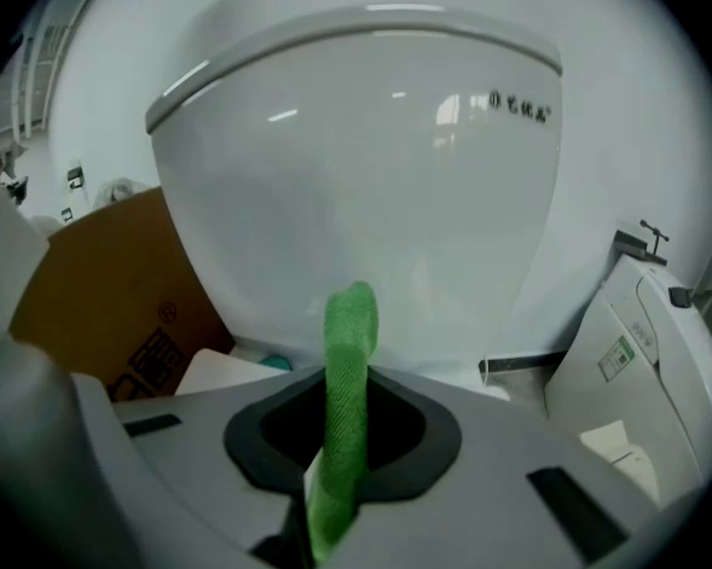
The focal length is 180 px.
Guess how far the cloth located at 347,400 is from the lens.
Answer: About 8.2 cm
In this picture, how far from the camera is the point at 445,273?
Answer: About 13.1 cm
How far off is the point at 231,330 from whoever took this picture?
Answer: About 22.5 cm
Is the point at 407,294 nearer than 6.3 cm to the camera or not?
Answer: No
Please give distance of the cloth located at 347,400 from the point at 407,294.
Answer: About 9.5 cm
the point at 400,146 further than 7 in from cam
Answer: No
